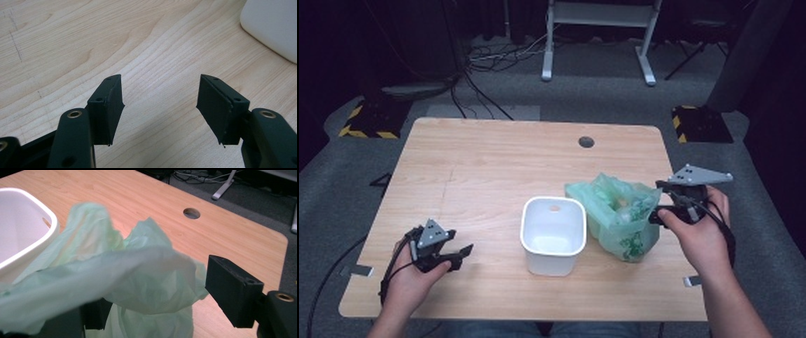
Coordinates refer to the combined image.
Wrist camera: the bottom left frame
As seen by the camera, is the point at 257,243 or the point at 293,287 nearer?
the point at 257,243

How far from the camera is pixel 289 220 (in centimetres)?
147.9

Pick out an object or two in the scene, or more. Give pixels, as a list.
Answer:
- bag (115, 275)

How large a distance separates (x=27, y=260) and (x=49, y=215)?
5.4 centimetres

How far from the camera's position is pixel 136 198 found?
1.525ft

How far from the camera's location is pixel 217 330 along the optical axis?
0.261m

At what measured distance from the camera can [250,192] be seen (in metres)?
1.718

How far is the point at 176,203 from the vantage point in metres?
0.464

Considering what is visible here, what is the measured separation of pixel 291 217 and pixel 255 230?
63.33 inches

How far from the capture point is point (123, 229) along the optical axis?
15.20 inches

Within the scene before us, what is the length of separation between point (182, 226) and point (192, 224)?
0.031m

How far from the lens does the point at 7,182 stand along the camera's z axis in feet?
1.542

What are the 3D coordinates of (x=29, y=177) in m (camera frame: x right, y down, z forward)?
(-0.388, -0.250, 0.493)

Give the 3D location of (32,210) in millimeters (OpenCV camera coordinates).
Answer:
(-154, -57, 200)

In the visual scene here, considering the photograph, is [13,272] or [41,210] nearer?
[13,272]

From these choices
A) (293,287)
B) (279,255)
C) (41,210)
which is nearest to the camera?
(41,210)

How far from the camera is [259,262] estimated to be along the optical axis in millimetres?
350

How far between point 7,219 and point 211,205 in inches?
18.78
